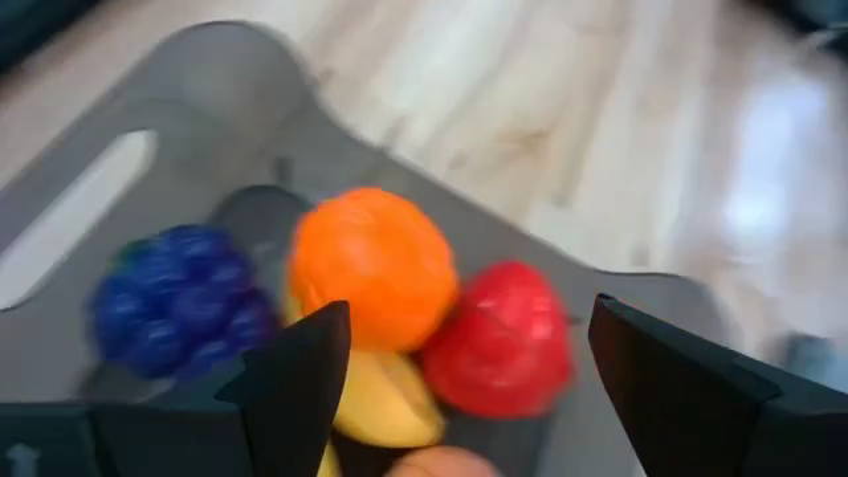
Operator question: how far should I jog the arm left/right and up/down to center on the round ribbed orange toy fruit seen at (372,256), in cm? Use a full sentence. To aim the arm at the round ribbed orange toy fruit seen at (372,256), jog it 2.7 cm to the left and 0.8 cm up.
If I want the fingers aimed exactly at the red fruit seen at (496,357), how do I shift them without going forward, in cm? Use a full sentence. To center the red fruit seen at (496,357) on the tool axis, the gripper moves 1.2 cm to the right and 2.9 cm down.
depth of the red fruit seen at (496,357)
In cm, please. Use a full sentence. The depth of the red fruit seen at (496,357) is 14.2 cm.
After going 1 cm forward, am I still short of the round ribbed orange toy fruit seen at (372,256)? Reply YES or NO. YES
